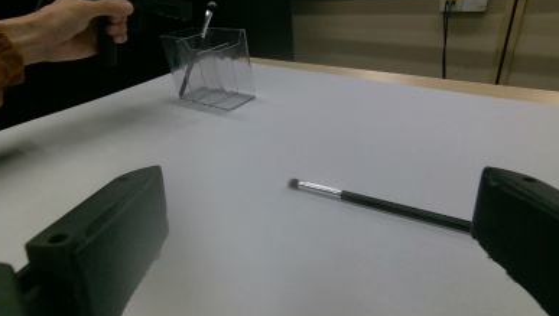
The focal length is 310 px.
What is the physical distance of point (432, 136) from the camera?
0.322 metres

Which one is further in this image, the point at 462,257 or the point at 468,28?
the point at 468,28

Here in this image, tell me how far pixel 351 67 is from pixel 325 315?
64.61 inches

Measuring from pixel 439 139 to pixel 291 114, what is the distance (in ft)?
0.600

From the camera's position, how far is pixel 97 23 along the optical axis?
413 mm

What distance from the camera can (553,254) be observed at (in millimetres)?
66

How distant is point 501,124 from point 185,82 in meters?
0.418

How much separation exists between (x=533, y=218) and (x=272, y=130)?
12.68 inches

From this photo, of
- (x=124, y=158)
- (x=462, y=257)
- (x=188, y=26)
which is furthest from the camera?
(x=188, y=26)

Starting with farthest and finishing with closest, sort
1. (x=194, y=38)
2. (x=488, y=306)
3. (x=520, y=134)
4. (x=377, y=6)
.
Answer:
(x=377, y=6) > (x=194, y=38) > (x=520, y=134) > (x=488, y=306)

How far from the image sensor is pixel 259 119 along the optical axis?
41.5cm

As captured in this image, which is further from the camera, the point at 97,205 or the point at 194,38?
the point at 194,38

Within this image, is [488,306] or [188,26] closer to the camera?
[488,306]

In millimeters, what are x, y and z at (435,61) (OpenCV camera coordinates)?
(711, -441, 1397)

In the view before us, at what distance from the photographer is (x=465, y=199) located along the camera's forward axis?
23.8cm

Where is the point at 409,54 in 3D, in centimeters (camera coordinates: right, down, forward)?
(61.5, -49.2, 145.5)

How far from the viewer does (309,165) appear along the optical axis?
309 millimetres

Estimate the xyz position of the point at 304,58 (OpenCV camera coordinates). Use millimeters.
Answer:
(146, -586, 1833)

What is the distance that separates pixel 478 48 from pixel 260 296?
147.7 cm

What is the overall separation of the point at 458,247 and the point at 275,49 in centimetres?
136.1

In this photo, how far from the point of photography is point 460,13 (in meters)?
1.255

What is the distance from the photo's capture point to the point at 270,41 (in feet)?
4.587

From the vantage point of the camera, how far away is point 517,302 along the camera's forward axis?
6.59 inches
